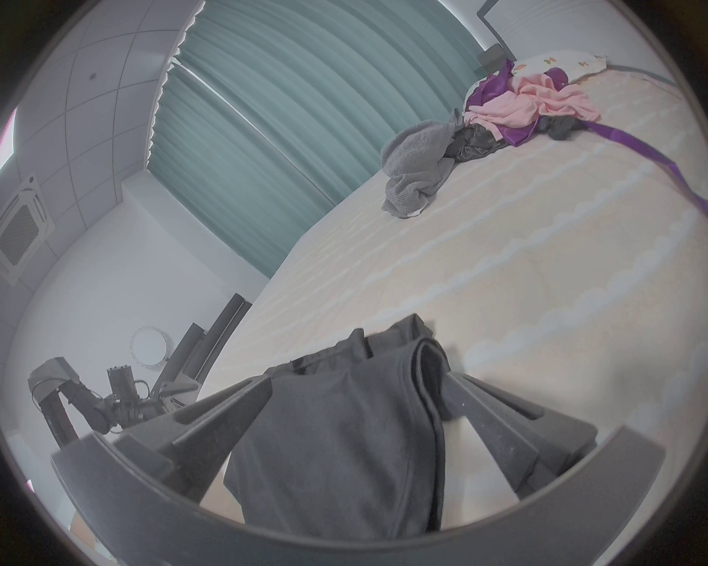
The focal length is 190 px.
- Which is the far one, the spot at <221, 160> or the spot at <260, 315>?
- The spot at <221, 160>
- Which is the far one, the spot at <523, 256> or the spot at <377, 133>?
- The spot at <377, 133>
- Which is the far one, the spot at <359, 219> or the spot at <296, 146>?
- The spot at <296, 146>
- Estimate depth: the spot at <194, 311>. (Unit: mm)
- 2050 mm
- How far is the spot at <260, 315> away from the spot at <221, 160>? (Unit: mm)
- 1903 mm
- how far between the spot at <523, 256> and the spot at <296, 146>
(Unit: mm)
- 1793 mm
- How far is the spot at <359, 219> to the spot at <377, 133>? (Unit: mm)
- 1131 mm
